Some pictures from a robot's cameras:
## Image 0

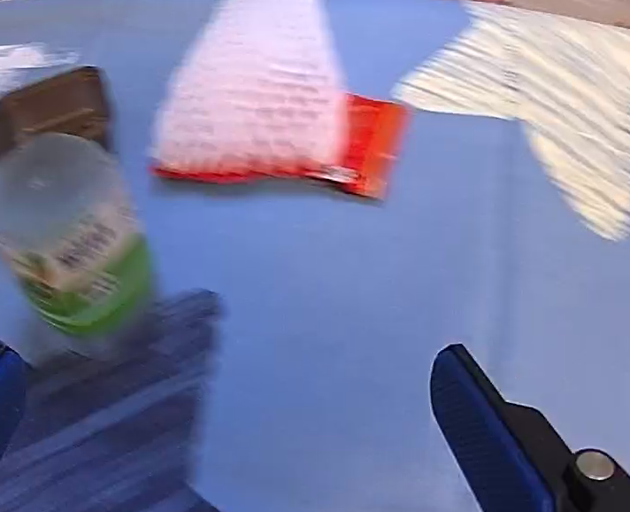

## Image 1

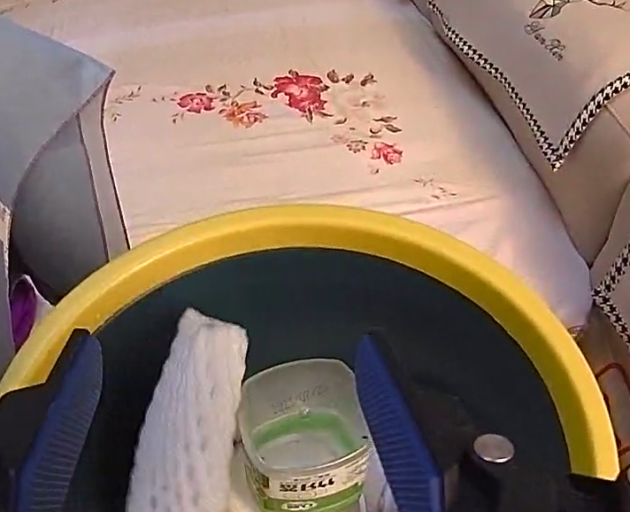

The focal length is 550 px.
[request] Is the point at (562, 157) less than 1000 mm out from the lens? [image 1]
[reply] yes
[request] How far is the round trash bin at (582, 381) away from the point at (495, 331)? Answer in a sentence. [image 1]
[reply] The Euclidean distance from the round trash bin at (582, 381) to the point at (495, 331) measures 45 mm.
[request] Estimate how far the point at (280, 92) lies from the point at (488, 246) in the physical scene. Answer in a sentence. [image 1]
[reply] From the point at (488, 246) to the point at (280, 92) it is 524 mm.
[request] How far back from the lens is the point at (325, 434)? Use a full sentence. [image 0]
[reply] The camera's distance to the point at (325, 434) comes out to 178 mm.
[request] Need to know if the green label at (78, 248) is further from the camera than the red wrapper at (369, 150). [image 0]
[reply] no
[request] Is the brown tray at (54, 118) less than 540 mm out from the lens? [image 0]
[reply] yes
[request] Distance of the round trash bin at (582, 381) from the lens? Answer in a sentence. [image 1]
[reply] The camera's distance to the round trash bin at (582, 381) comes out to 189 mm.
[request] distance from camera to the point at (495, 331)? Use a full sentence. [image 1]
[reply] The camera's distance to the point at (495, 331) comes out to 220 mm.
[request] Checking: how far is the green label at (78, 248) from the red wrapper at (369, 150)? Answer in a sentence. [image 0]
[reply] The actual distance between the green label at (78, 248) and the red wrapper at (369, 150) is close to 148 mm.
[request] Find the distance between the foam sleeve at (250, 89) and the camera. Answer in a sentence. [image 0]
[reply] Seen from the camera, the foam sleeve at (250, 89) lies at a depth of 253 mm.
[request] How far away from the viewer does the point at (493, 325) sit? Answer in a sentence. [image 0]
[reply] In camera coordinates, the point at (493, 325) has a depth of 202 mm.
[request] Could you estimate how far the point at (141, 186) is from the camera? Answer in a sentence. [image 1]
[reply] The estimated depth of the point at (141, 186) from the camera is 904 mm.
